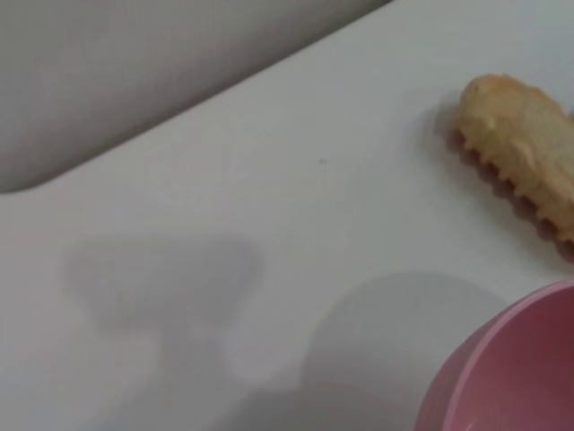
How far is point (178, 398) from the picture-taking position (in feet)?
0.888

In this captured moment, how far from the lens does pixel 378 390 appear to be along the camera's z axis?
281 millimetres

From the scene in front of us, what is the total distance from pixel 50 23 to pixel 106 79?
5.7cm

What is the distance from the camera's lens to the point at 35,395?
0.873ft

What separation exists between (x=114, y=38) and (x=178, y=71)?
6.1 centimetres

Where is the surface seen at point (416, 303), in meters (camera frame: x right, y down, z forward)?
(0.075, 0.047, 0.304)

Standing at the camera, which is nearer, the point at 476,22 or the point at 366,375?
the point at 366,375

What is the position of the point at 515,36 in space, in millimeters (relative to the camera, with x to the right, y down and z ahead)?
(173, -134, 407)

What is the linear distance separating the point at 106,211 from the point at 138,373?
0.316 ft

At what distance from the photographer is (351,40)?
1.296 ft

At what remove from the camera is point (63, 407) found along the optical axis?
265 millimetres

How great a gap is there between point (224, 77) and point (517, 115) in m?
0.199

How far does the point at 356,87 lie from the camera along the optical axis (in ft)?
1.228

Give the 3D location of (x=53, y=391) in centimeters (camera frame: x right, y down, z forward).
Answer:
(-11.0, 8.4, 26.8)

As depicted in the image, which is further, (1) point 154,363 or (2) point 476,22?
(2) point 476,22

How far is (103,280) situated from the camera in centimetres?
29.6

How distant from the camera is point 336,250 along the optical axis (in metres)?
0.315

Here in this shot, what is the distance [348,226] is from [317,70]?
4.81 inches

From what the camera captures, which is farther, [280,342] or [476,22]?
[476,22]

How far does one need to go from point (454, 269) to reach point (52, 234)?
228 millimetres

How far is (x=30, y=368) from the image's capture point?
272mm
